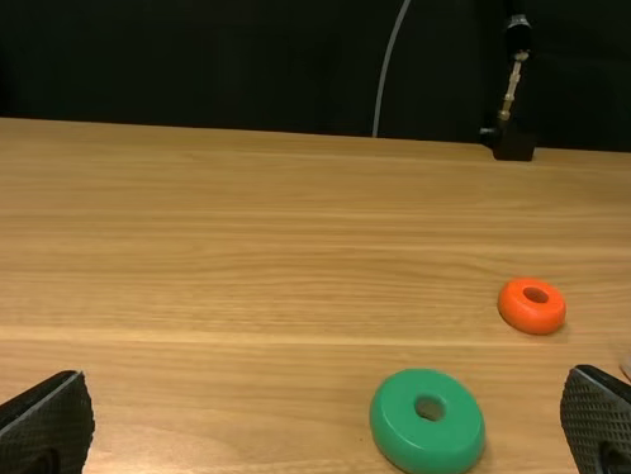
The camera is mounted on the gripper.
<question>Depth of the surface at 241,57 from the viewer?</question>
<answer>65.6 cm, roughly.</answer>
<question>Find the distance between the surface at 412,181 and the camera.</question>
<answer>Estimated at 51.6 cm.</answer>
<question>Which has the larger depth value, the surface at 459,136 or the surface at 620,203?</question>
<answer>The surface at 459,136 is further.</answer>
